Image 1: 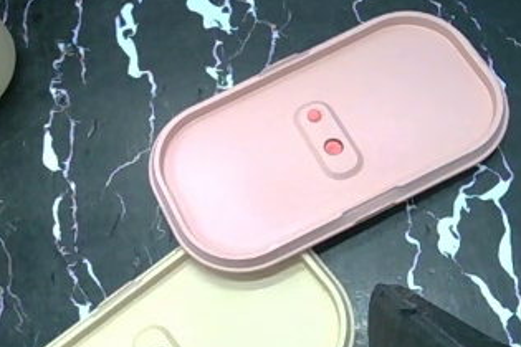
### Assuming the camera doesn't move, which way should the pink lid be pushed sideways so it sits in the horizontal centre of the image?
left

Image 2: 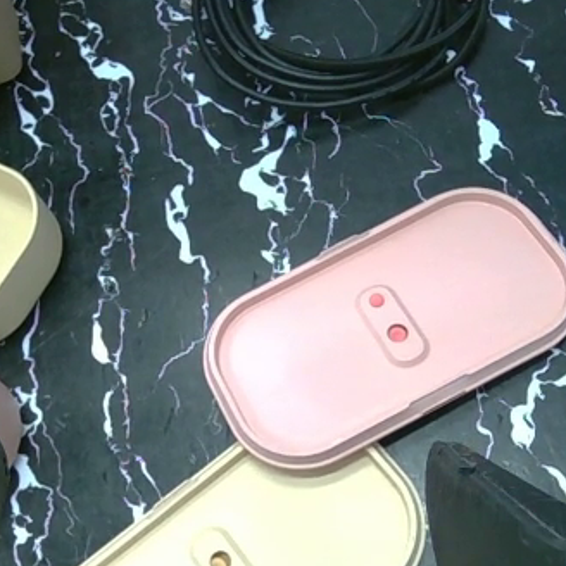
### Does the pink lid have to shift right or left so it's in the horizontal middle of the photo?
left

